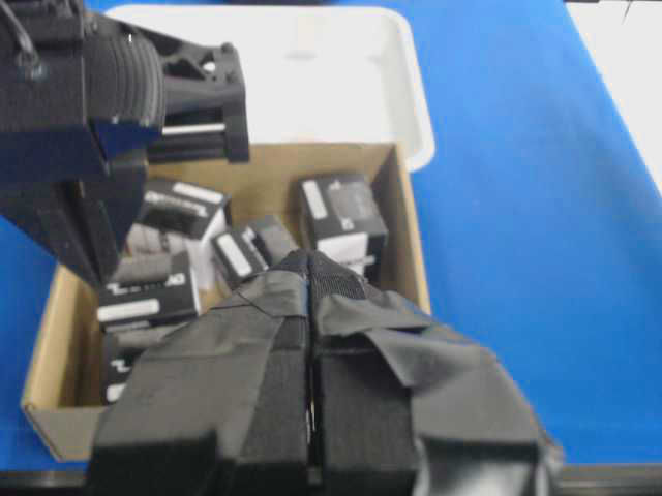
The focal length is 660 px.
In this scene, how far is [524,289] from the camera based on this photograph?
43.7cm

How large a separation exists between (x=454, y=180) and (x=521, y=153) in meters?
0.07

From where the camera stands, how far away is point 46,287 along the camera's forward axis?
42.0 centimetres

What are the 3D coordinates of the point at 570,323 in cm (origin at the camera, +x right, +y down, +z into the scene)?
(16.1, 5.1, 42.1)

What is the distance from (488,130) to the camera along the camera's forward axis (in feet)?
1.76

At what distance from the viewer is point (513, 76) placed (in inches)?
22.98

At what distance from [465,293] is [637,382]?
0.12m

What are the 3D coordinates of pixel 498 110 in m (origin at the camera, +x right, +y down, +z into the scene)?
(0.150, -0.112, 0.553)

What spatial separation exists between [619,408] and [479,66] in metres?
0.33

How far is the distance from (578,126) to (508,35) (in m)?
0.13

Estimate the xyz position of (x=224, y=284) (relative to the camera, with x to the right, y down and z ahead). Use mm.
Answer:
(-58, 25, 406)

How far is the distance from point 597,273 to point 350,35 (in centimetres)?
28.9

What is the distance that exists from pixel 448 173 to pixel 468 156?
0.03 metres

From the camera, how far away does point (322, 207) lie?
41.2 centimetres

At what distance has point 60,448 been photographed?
338 mm

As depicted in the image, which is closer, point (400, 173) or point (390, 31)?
point (400, 173)

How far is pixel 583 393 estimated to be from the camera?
389 millimetres

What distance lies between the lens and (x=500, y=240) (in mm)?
463

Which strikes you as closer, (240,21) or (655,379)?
(655,379)

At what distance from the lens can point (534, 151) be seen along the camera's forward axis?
52.3 centimetres
